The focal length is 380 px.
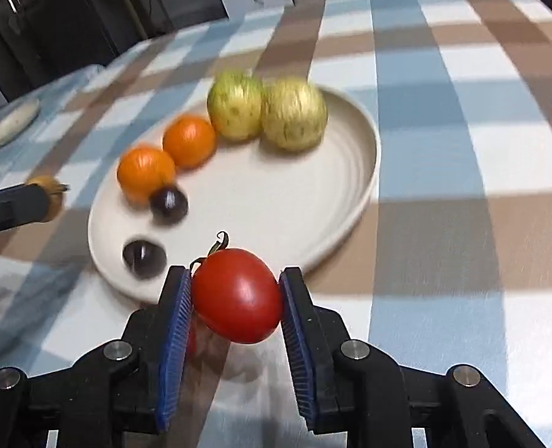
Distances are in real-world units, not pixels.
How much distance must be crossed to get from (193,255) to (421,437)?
0.17m

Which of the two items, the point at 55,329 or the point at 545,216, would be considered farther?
the point at 55,329

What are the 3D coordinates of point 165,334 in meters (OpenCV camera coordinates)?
(-0.027, 0.028, 0.088)

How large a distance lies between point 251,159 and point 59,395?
226 millimetres

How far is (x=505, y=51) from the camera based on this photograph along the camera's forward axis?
287mm

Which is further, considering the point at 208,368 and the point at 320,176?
the point at 320,176

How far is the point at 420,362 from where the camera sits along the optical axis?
0.15m

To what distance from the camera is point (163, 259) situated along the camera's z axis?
0.22m

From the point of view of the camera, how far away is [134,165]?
0.25m

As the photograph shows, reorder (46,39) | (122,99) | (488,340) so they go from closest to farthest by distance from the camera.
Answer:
(488,340)
(122,99)
(46,39)

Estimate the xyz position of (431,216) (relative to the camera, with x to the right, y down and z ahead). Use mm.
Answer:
(89, -3, 201)

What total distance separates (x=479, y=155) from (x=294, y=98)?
12.9 centimetres

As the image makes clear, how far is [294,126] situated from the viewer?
0.24 m

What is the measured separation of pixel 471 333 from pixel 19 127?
1.10 meters

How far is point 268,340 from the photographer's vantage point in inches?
7.13

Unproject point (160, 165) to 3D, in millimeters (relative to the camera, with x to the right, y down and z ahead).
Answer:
(-80, -40, 252)

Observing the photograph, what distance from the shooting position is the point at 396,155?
0.791 feet

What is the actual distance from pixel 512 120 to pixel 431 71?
0.322 ft

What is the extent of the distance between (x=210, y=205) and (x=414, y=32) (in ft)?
0.98

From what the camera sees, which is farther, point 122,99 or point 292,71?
point 122,99

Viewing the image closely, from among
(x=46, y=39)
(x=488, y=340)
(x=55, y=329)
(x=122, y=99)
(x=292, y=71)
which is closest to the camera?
(x=488, y=340)

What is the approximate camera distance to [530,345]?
0.14 m

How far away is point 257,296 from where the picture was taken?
11.7 centimetres
